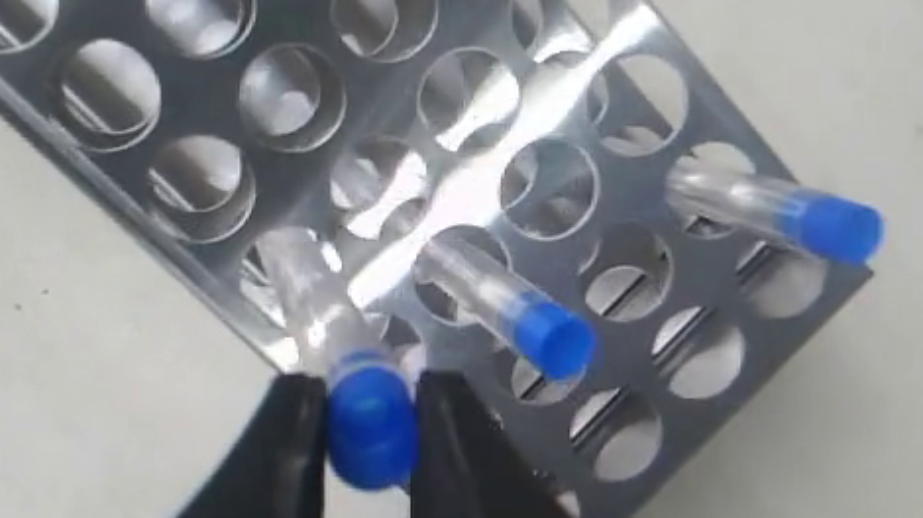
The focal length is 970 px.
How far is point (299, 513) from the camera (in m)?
0.085
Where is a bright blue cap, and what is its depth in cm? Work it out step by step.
Position in the image: (372, 422)
Edge pixels: (373, 365), (373, 489)
Apparent size = 489 - 365 = 124 px
True size ≈ 1.5 cm
Depth = focal length · true size / apparent size = 970 · 1.5 / 124 = 11.7 cm
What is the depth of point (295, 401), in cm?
10.5
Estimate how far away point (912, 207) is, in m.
0.324
